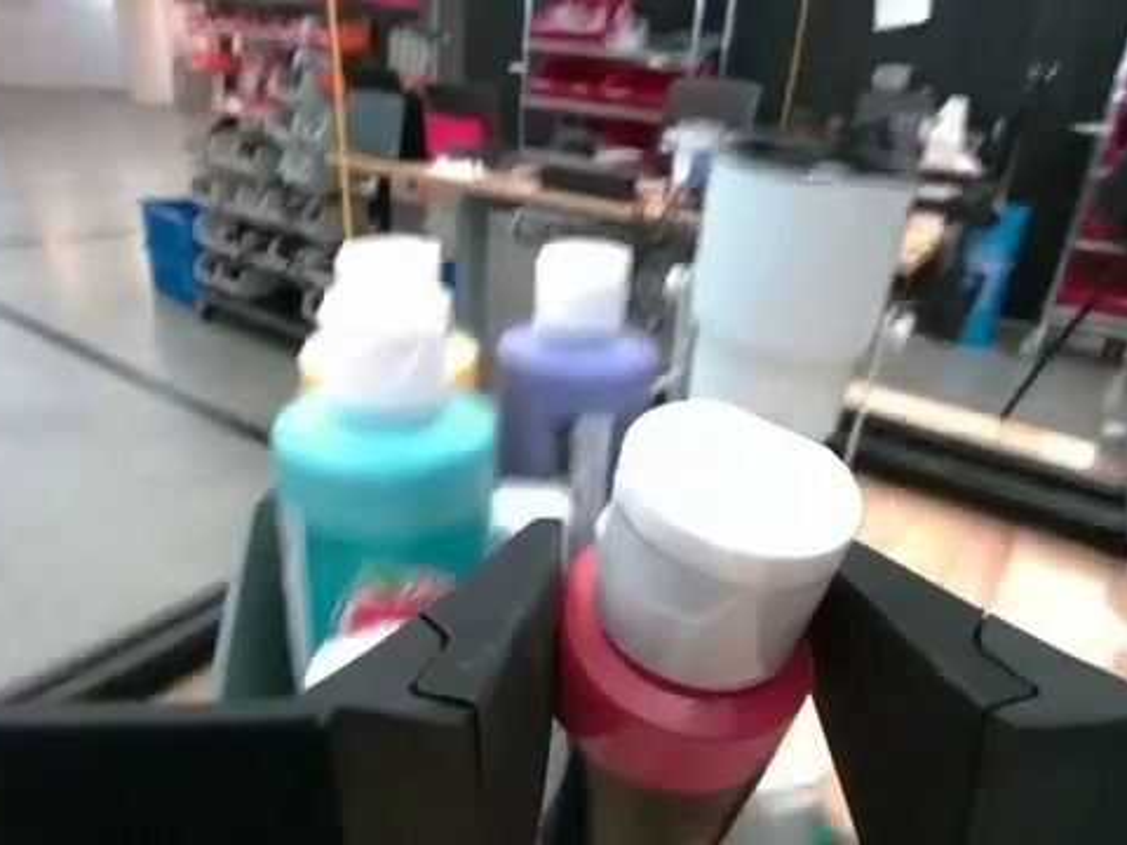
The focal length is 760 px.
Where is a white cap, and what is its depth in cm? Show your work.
Pixel: (583, 271)
Opposite edges: (537, 283), (629, 288)
Span in the image = √((629 - 537)² + (288 - 283)²) = 92 px
True span ≈ 2.8 cm
Distance = focal length · true span / span in the image = 760 · 2.8 / 92 = 23.1 cm
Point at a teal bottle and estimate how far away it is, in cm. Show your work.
Pixel: (383, 442)
Opposite edges: (275, 460), (493, 441)
Span in the image = √((493 - 275)² + (460 - 441)²) = 219 px
True span ≈ 4.7 cm
Distance = focal length · true span / span in the image = 760 · 4.7 / 219 = 16.3 cm
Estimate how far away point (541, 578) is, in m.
0.09
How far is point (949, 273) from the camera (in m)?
1.84
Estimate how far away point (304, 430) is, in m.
0.16
